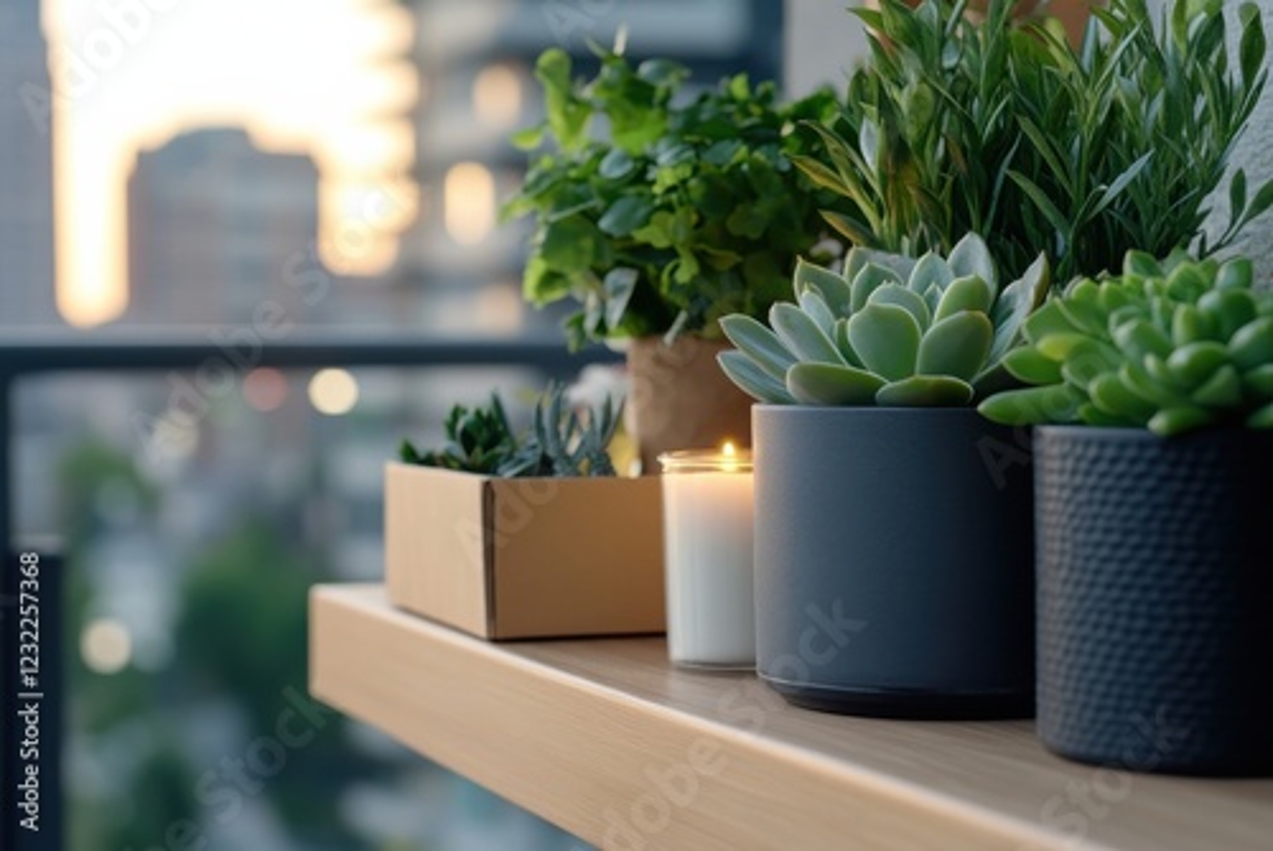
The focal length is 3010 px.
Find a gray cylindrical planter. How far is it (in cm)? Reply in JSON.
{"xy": [894, 561], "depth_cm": 130.4}
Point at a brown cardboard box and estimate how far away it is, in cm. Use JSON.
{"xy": [525, 551], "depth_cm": 159.8}
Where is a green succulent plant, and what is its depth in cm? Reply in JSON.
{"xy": [887, 329], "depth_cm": 130.1}
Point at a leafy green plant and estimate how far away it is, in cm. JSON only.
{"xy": [665, 197], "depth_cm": 161.3}
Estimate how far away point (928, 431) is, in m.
1.297
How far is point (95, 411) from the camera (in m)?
2.260
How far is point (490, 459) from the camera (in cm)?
166.7
